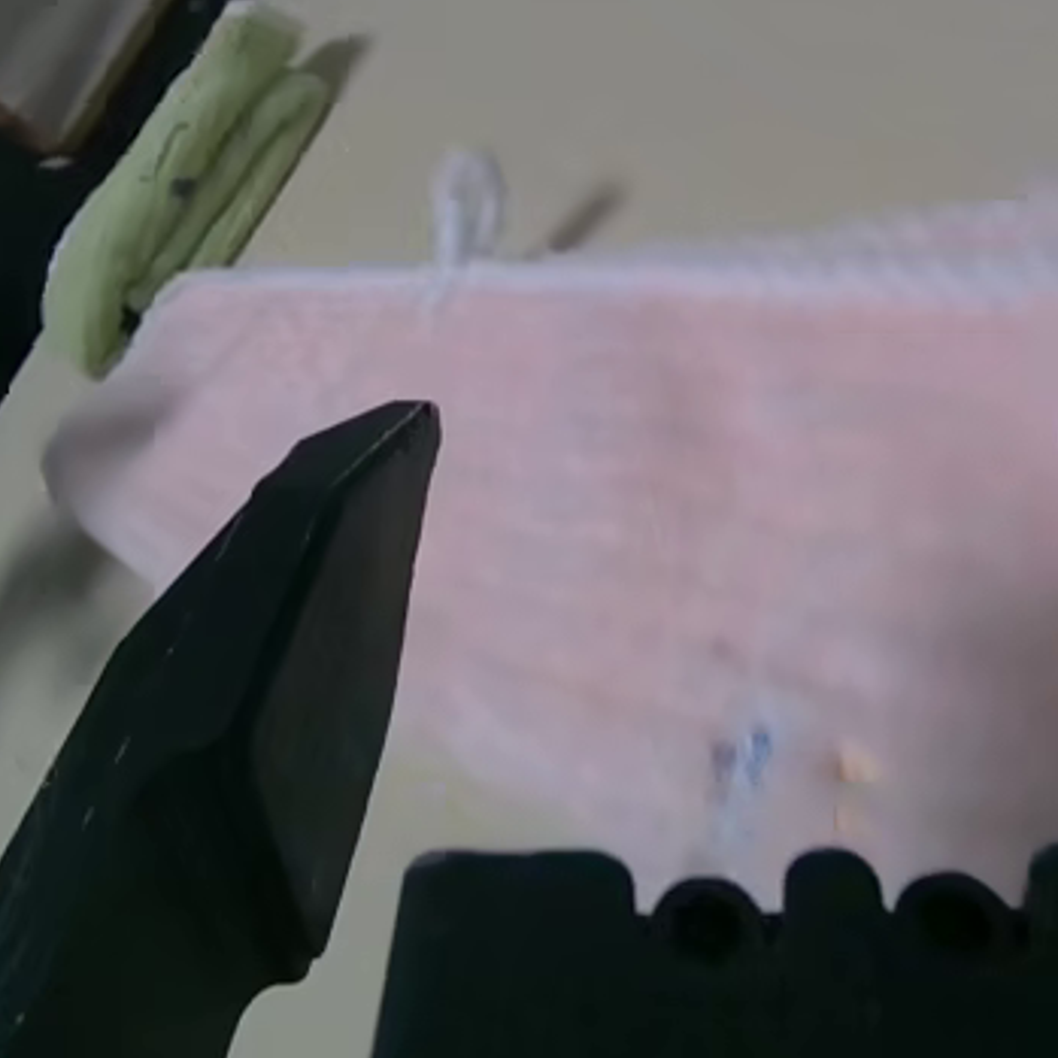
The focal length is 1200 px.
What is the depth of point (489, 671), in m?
0.255
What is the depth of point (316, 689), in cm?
9.0
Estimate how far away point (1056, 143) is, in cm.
22.5
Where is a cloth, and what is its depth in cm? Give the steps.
Location: (198, 180)
Edge pixels: (69, 355), (302, 34)
Apparent span = sqrt((302 - 69)^2 + (355 - 34)^2) = 397 px
True span: about 21.1 cm
Distance = focal length * true span / apparent span = 1200 * 21.1 / 397 = 63.8 cm
